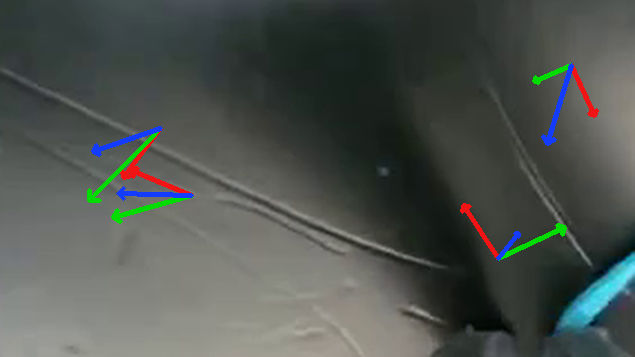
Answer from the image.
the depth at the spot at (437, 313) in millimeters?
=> 109 millimetres.
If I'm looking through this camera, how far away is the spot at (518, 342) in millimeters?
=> 111 millimetres.
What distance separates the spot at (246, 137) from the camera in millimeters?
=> 94 millimetres.
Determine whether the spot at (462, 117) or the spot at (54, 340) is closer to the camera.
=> The spot at (462, 117).
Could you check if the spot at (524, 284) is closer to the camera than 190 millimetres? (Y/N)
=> Y.
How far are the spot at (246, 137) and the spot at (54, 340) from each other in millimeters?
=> 45 millimetres.
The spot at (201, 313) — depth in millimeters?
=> 110 millimetres.
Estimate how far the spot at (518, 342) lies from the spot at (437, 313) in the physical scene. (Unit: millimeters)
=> 15 millimetres.
